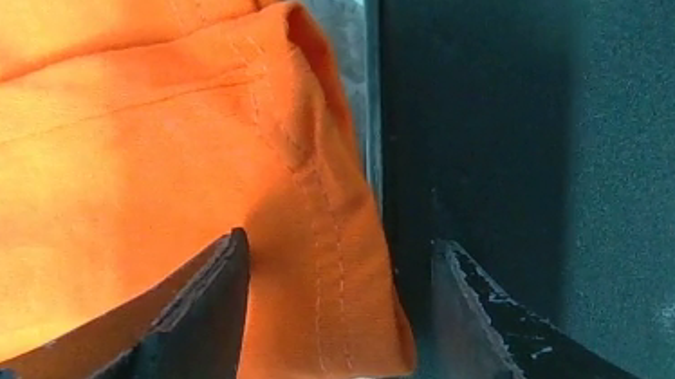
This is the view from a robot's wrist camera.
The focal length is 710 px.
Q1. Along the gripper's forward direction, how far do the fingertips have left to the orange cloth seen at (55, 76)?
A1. 3.5 cm.

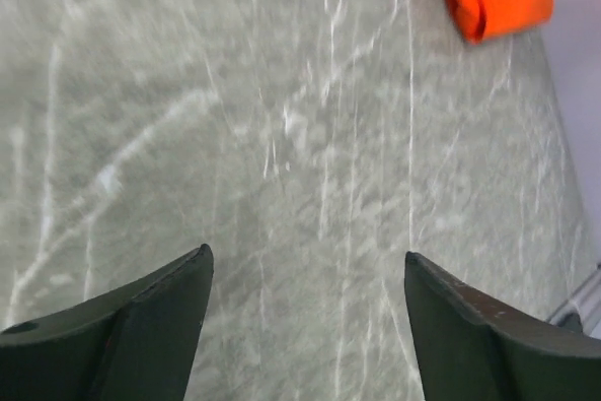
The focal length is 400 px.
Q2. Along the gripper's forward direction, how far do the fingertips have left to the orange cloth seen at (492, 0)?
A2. 39.2 cm.

